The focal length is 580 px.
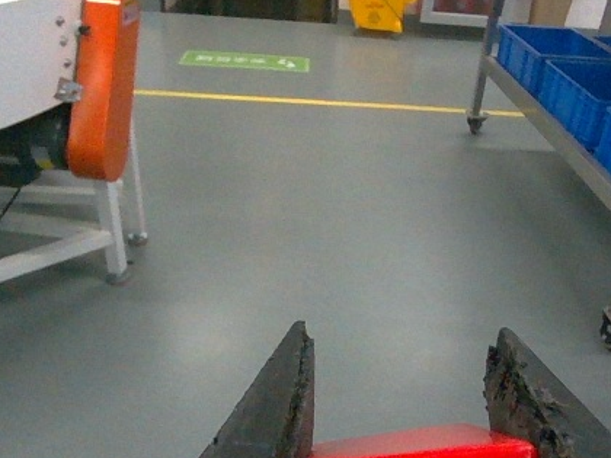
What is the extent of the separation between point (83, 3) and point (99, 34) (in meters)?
0.07

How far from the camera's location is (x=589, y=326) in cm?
167.4

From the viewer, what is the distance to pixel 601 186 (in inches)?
64.27

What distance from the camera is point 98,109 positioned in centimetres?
133.6

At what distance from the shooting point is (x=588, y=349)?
1592 millimetres

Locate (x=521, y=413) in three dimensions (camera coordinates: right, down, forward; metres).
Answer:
(0.030, 0.025, 0.079)

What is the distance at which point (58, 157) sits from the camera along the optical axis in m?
1.37

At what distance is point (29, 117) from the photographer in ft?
4.12

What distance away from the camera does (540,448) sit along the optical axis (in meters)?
0.08

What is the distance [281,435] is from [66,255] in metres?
1.67

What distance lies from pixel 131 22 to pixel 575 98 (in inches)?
54.24

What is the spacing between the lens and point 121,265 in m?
1.74

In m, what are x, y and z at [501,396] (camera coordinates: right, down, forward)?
(0.030, 0.026, 0.087)

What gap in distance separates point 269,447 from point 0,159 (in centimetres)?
150.0

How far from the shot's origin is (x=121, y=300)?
1.69 meters

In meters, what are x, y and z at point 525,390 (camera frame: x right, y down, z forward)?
(0.030, 0.022, 0.078)

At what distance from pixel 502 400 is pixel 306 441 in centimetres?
3.0
